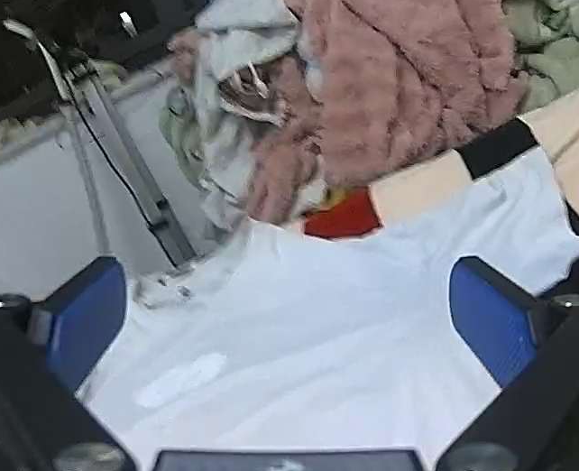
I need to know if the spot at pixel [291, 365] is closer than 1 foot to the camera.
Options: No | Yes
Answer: No
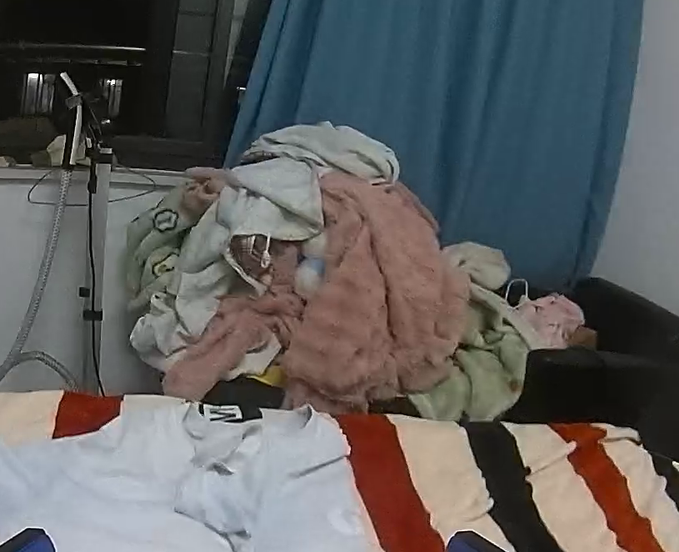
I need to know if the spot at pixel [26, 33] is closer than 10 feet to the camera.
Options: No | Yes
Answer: Yes
